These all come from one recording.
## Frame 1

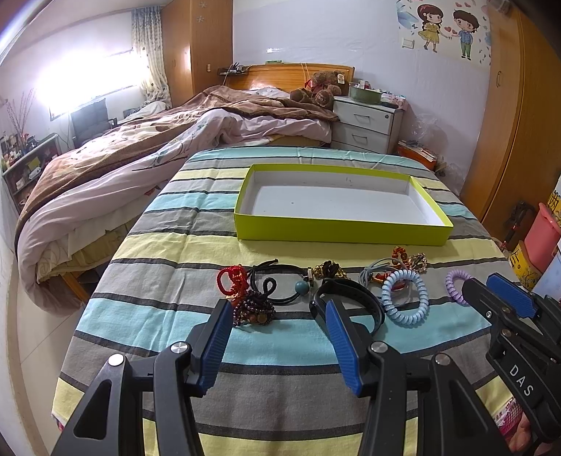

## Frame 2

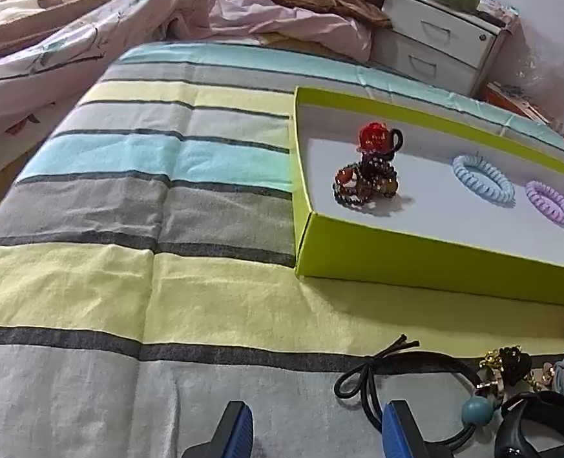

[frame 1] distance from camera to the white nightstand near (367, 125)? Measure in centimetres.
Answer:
About 119.2 cm.
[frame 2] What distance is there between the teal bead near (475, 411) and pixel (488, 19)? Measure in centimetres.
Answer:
About 135.2 cm.
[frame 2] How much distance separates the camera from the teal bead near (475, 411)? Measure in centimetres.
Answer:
About 12.9 cm.
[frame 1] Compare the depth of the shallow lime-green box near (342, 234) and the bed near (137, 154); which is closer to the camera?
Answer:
The shallow lime-green box.
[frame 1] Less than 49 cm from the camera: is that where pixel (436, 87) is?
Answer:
No.
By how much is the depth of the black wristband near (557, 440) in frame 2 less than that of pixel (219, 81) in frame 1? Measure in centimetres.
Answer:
194.1 cm.
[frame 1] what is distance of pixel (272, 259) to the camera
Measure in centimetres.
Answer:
About 23.1 cm.
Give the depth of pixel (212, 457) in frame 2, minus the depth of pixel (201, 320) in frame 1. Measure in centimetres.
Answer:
-8.7 cm.
